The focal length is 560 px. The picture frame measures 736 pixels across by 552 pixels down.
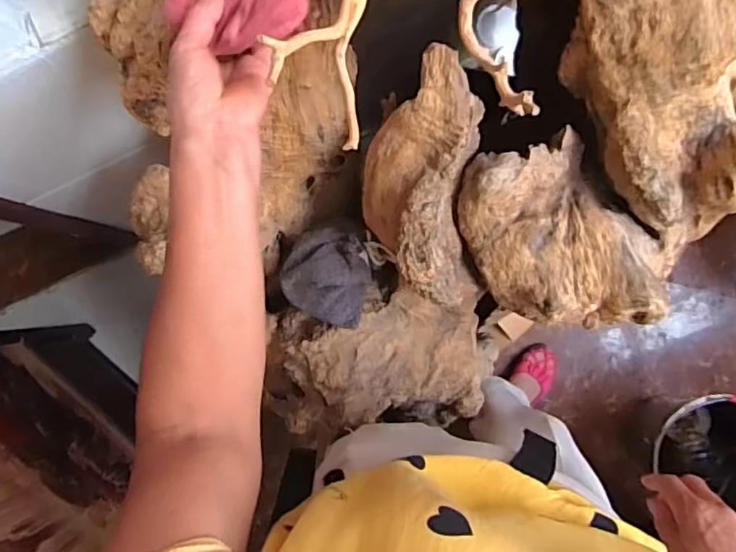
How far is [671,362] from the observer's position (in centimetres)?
127.3

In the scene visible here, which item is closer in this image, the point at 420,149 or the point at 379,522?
the point at 379,522

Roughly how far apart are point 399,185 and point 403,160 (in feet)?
0.079

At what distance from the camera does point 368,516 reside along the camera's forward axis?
0.320 meters

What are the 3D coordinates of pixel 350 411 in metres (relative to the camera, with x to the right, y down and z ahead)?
(-0.022, 0.163, 0.680)

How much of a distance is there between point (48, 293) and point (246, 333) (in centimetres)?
119.2

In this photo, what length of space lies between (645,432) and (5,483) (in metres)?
1.198

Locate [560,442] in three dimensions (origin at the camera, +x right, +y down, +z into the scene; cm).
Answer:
(25.6, 22.3, 77.5)

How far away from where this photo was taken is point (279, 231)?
0.680 m

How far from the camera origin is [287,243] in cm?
69.8

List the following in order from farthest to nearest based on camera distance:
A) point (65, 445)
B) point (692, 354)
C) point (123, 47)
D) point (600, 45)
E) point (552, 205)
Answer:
point (692, 354)
point (65, 445)
point (552, 205)
point (123, 47)
point (600, 45)

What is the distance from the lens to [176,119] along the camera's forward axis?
1.195 feet

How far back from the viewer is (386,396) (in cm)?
69.4

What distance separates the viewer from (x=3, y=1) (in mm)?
495

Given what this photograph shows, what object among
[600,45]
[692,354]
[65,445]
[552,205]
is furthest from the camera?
[692,354]

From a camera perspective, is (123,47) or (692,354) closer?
(123,47)

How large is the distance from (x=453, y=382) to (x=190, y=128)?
0.492 m

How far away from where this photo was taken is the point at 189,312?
0.360 meters

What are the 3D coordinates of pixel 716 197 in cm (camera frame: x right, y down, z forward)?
(28.9, -6.6, 49.0)

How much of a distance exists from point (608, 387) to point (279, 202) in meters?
0.938

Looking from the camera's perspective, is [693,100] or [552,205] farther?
[552,205]

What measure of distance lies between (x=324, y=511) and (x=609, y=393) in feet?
3.579

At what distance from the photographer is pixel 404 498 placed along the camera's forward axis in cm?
33.7
